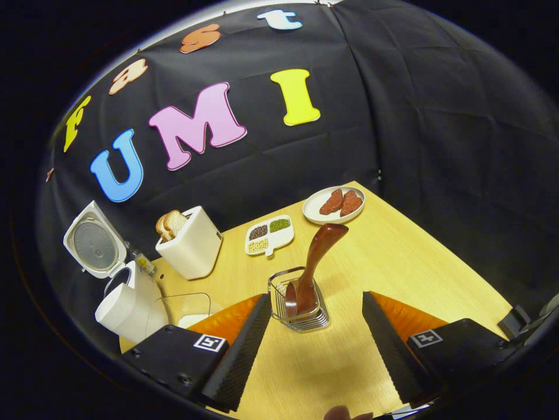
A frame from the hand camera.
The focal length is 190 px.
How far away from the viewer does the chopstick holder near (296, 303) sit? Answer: The depth is 238 mm.
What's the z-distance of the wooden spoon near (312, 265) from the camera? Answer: I'd say 235 mm.
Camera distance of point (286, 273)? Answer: Looks like 307 mm.
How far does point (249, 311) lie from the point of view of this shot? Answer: Estimated at 114 mm.
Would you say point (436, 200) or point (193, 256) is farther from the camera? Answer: It's point (436, 200).
